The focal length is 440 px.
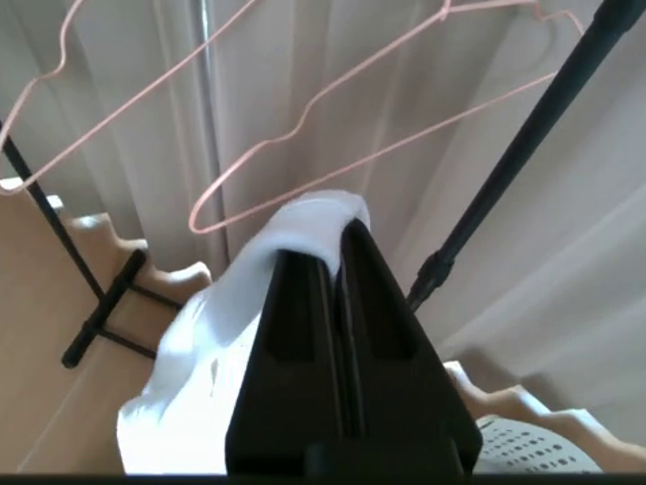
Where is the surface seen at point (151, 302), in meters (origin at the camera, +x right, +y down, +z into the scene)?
(-0.532, 0.185, 1.324)

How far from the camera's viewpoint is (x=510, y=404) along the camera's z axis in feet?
4.287

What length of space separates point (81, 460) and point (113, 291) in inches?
18.29

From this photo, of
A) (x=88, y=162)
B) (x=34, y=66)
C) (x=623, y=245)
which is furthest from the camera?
(x=88, y=162)

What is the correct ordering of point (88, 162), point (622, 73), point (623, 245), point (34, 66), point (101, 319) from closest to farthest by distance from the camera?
point (622, 73), point (623, 245), point (34, 66), point (88, 162), point (101, 319)

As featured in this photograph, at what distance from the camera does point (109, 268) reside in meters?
1.370

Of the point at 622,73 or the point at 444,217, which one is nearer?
the point at 622,73

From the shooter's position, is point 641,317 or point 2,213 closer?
point 641,317

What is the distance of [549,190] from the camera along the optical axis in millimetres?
670

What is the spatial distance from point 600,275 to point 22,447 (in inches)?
53.88

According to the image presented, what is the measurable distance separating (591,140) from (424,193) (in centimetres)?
23.7

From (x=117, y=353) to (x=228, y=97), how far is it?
897 mm

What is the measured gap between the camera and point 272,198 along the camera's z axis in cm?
92.9

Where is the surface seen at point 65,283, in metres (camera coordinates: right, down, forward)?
(-0.812, 0.129, 1.323)

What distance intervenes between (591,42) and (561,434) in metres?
1.305

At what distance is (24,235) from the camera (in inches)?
54.81

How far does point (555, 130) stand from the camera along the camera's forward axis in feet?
1.987

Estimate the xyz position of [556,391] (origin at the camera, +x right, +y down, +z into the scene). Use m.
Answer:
(0.614, 0.392, 1.193)

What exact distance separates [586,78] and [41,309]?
4.750 feet

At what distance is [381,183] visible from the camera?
803 millimetres

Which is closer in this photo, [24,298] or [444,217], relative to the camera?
[444,217]

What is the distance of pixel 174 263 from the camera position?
1338 mm

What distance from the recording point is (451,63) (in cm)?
55.1
